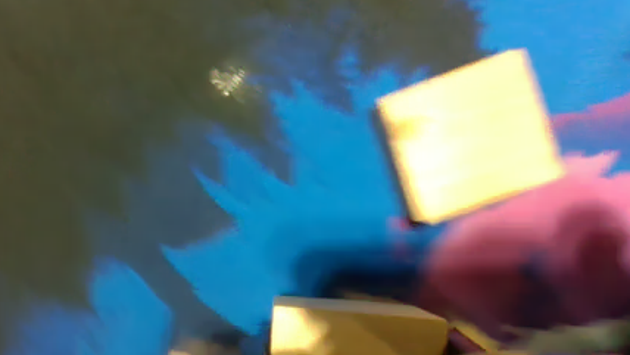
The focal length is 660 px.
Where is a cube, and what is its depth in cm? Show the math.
Location: (470, 143)
Opposite edges: (392, 163), (547, 112)
Size in the image = √((547 − 392)² + (163 − 112)²) = 163 px
Physical size ≈ 5.6 cm
Depth = focal length × physical size / size in the image = 660 × 5.6 / 163 = 22.7 cm
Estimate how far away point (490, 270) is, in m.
0.290
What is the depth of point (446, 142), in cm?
24.0
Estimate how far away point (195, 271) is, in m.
0.297
